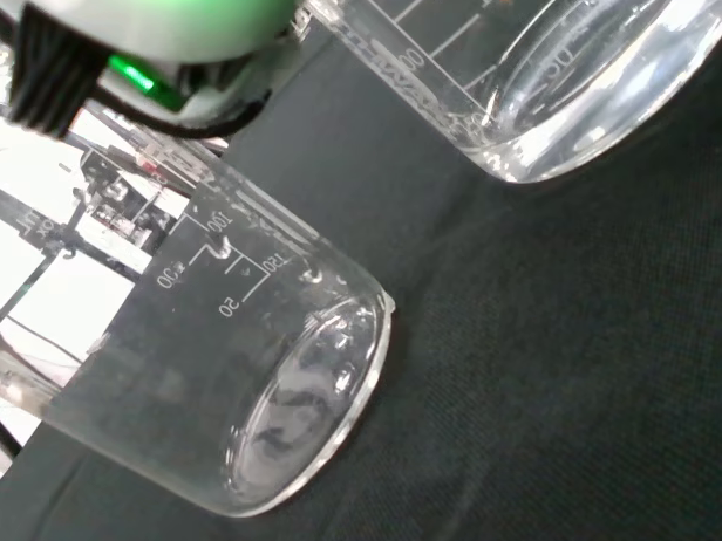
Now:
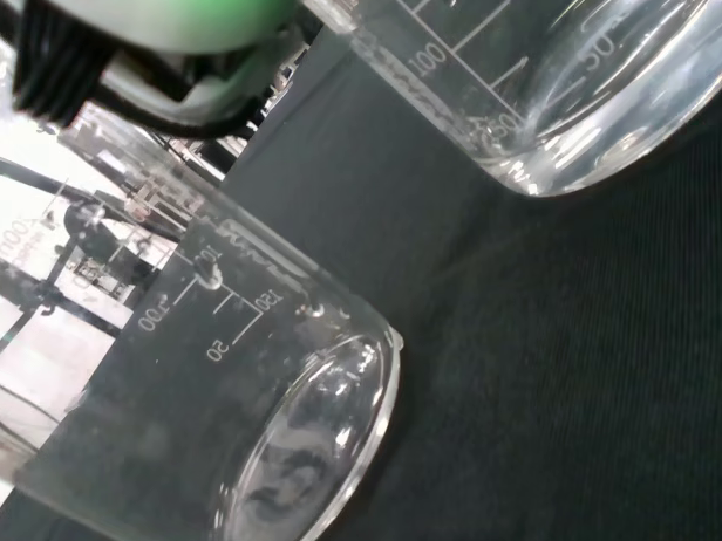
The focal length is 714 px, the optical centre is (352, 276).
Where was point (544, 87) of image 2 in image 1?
[510, 92]
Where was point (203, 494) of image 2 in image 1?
[216, 434]
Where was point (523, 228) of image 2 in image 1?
[498, 209]
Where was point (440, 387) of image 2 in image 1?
[415, 350]
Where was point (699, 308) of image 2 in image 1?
[616, 300]
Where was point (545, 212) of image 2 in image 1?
[518, 196]
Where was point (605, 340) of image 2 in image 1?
[544, 320]
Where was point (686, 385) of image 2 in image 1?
[595, 365]
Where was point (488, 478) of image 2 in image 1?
[442, 431]
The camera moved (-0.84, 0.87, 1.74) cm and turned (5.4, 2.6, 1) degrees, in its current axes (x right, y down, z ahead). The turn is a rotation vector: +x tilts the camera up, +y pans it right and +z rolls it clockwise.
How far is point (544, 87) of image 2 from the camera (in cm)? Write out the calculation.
Same point in image 1: (510, 92)
Lens distortion: small
Corrected for the turn = (510, 92) rotated by (-5.4, -2.6, -1) degrees = (471, 161)
Shift in y = 161 − 87 = 74 px
Pixels from centre = 161 − 276 = -115 px
Depth = (focal length × move down − pixels from centre × move ahead) ÷ shift = (714 × 0.87 − (-115) × 1.74) ÷ 74 = (621.18 − (-200.1)) ÷ 74 = 821.28 ÷ 74 = 11.1 cm
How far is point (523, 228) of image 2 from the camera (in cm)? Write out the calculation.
Same point in image 1: (498, 209)
Lens distortion: small
Corrected for the turn = (498, 209) rotated by (-5.4, -2.6, -1) degrees = (463, 275)
Shift in x = 463 − 523 = -60 px
Pixels from centre = 463 − 352 = 111 px
Depth = (focal length × move right − pixels from centre × move ahead) ÷ shift = (714 × (-0.84) − 111 × 1.74) ÷ (-60) = (-599.76 − 193.14) ÷ (-60) = -792.9 ÷ (-60) = 13.2 cm
